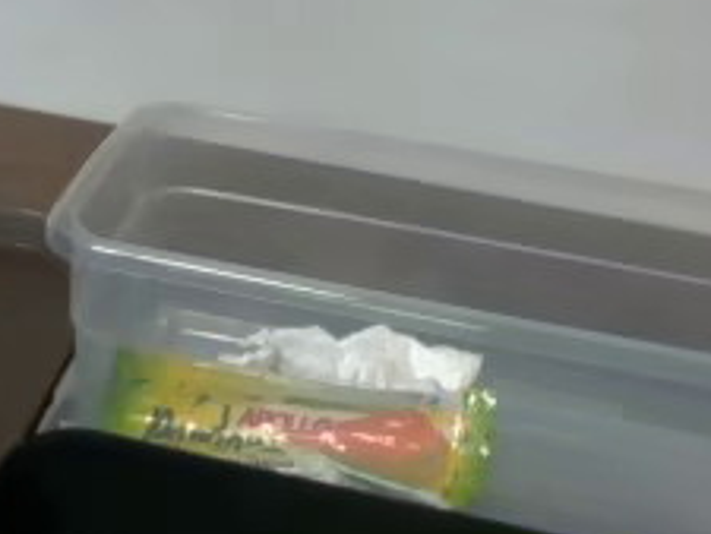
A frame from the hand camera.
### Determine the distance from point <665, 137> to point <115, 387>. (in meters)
0.373 m.

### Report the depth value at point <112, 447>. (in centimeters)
30.4 cm.

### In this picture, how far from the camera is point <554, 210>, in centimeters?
41.4 cm.

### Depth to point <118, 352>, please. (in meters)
0.336 m.

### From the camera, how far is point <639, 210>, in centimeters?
42.2 cm.

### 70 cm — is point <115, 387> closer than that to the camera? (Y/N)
Y.

